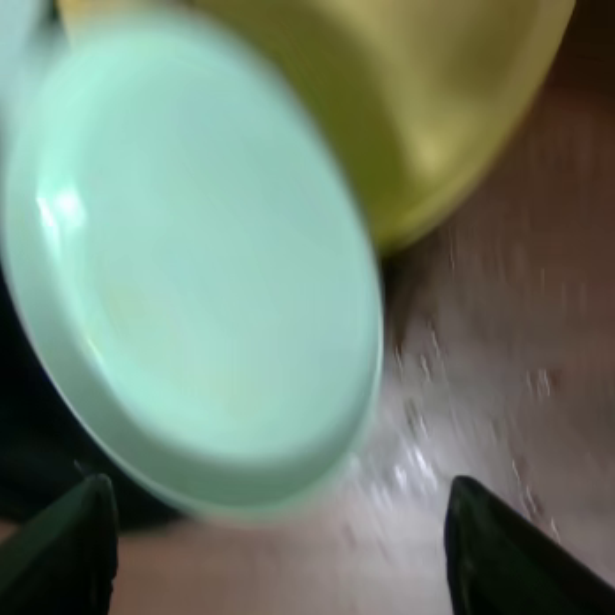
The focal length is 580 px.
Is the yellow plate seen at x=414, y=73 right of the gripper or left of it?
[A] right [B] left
A
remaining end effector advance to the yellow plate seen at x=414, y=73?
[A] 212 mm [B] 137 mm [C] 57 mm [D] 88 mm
B
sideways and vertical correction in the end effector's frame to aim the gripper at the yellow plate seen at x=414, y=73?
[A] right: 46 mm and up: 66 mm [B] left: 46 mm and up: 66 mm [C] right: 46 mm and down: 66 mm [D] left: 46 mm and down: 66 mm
A
